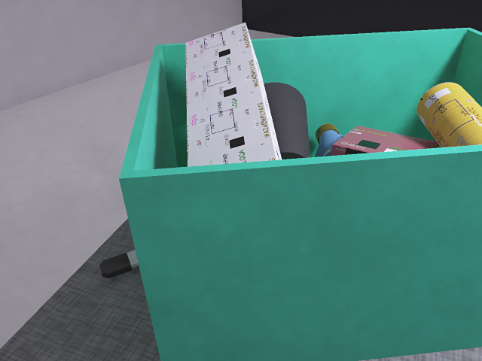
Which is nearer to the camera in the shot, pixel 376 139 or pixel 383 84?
pixel 376 139

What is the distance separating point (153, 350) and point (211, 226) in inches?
7.54

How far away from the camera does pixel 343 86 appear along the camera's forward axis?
0.542 metres

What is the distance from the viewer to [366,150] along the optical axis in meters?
0.401

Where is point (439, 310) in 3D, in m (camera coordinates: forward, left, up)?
(0.350, -0.170, -0.112)

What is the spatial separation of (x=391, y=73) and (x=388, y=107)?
4.8 centimetres

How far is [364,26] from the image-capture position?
12.543 ft

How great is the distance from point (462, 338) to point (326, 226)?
0.677 ft

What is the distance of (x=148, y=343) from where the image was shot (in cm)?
40.2

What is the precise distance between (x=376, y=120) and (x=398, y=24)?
353.3 cm

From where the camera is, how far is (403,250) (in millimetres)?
305

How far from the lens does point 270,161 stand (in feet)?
0.849

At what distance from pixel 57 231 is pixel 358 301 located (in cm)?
168.0

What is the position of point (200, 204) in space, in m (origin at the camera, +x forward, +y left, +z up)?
(0.263, 0.026, -0.015)

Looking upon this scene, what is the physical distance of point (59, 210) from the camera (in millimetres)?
1877

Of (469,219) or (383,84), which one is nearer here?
(469,219)

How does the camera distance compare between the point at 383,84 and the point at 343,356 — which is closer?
the point at 343,356

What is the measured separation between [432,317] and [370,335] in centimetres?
5.6

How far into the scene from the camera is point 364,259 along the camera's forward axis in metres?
0.306

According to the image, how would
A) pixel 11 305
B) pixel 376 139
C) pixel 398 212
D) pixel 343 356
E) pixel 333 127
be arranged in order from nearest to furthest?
pixel 398 212
pixel 343 356
pixel 376 139
pixel 333 127
pixel 11 305

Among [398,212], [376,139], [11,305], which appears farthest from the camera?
[11,305]

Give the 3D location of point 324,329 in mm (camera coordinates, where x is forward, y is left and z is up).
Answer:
(349, -71, -127)

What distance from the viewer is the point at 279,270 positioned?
0.304 metres
